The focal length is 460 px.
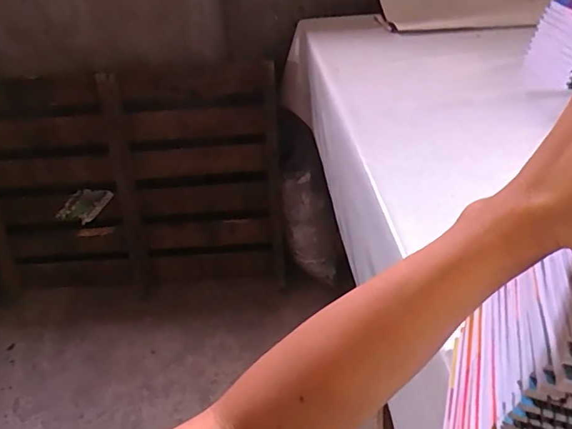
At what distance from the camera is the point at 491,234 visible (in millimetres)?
230

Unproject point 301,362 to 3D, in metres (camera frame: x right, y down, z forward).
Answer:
(0.009, 0.085, 0.265)

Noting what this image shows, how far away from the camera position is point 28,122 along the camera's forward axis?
1309 mm

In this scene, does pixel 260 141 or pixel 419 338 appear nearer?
pixel 419 338

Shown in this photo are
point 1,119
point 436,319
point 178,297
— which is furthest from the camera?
point 178,297

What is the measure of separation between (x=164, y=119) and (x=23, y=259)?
2.160ft

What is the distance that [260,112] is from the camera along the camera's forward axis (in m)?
1.35

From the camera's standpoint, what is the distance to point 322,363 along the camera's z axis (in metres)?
0.26

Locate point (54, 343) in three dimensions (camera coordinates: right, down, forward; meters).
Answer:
(-0.744, 0.414, 1.426)

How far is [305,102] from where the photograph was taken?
1157mm

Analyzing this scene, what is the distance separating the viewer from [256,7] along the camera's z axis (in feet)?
4.07

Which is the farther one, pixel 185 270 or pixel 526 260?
pixel 185 270

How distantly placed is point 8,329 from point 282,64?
1184 millimetres

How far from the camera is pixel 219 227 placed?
149.6 cm

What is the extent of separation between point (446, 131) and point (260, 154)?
0.67 meters

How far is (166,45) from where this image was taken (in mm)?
1218

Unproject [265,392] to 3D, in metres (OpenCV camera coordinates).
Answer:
(-0.012, 0.104, 0.268)

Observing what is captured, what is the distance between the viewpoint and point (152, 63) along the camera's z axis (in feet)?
4.07

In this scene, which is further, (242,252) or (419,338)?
(242,252)

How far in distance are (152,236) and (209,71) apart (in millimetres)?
562

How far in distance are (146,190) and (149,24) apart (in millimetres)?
517

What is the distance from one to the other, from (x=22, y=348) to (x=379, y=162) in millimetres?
1290

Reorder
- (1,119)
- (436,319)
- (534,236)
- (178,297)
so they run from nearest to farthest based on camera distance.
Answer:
(534,236) < (436,319) < (1,119) < (178,297)
